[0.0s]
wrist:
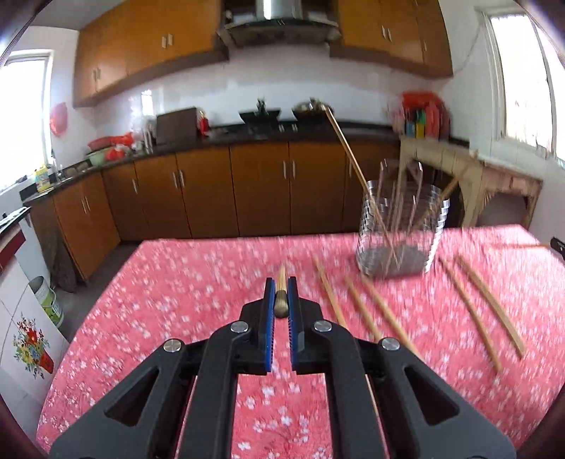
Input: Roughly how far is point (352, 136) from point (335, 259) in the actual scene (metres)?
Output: 1.16 m
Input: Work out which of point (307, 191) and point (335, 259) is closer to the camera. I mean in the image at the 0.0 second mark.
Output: point (335, 259)
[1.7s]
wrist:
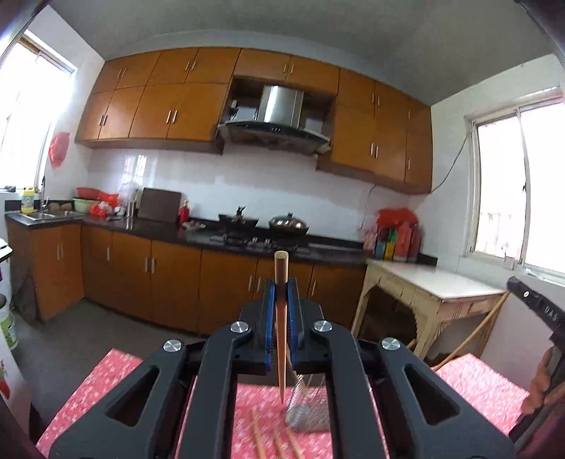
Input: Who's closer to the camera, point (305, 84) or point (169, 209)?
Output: point (305, 84)
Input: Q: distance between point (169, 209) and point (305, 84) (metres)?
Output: 1.57 m
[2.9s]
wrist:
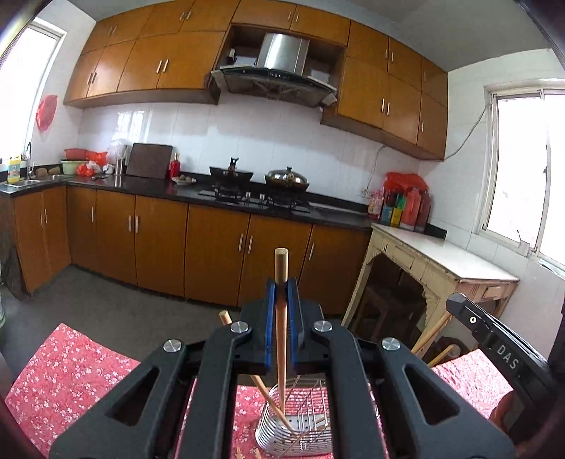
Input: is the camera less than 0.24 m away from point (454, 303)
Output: yes
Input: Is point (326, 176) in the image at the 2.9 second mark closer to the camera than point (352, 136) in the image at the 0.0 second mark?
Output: no
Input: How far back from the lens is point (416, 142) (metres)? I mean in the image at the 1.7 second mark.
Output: 1.65 m
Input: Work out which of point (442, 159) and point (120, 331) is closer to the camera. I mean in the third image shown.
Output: point (120, 331)
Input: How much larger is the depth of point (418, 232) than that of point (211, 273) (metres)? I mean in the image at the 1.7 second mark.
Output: 0.40 m
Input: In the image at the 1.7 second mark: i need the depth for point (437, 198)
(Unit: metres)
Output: 1.63 m
